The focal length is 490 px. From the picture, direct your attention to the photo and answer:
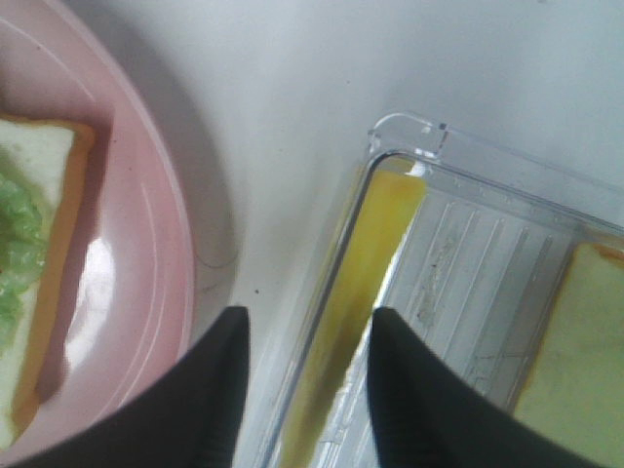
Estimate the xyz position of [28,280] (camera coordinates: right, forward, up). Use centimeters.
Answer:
(-8.6, 15.0, -1.9)

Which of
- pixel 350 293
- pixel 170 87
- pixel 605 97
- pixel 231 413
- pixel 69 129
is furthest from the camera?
pixel 605 97

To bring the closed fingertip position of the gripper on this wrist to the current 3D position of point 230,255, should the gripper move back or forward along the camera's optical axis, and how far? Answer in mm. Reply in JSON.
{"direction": "forward", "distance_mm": 65}

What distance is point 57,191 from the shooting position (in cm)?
15.0

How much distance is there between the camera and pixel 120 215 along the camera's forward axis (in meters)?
0.170

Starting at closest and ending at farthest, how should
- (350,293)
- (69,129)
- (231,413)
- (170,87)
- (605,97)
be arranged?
(231,413), (350,293), (69,129), (170,87), (605,97)

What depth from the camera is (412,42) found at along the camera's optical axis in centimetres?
18.0

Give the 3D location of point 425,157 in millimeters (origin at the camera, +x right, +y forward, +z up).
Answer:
(44, 188, 23)

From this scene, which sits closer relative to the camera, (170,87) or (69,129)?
(69,129)

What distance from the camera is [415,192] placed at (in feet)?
0.371

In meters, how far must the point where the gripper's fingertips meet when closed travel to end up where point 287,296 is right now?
0.071

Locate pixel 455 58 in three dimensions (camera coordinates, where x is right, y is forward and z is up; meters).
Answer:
(0.054, 0.183, 0.059)

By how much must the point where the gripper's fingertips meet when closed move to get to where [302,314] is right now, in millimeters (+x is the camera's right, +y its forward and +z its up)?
(-4, 72, -7)

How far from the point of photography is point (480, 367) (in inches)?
8.12

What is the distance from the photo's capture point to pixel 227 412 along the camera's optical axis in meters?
0.094

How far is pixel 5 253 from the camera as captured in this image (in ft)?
0.481

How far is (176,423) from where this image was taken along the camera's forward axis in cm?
7.0

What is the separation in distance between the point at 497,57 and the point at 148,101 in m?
0.129

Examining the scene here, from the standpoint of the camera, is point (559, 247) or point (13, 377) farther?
point (559, 247)

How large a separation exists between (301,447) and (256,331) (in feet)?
0.232

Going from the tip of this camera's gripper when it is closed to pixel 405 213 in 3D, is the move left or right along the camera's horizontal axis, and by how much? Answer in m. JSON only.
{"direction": "right", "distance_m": 0.021}

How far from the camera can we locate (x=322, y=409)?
12.3 cm

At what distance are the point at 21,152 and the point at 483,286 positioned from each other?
0.564 feet

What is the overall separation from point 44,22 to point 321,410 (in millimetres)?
139

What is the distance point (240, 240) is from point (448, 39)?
10.8 cm

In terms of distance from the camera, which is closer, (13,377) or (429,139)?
(13,377)

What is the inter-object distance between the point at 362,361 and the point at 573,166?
115mm
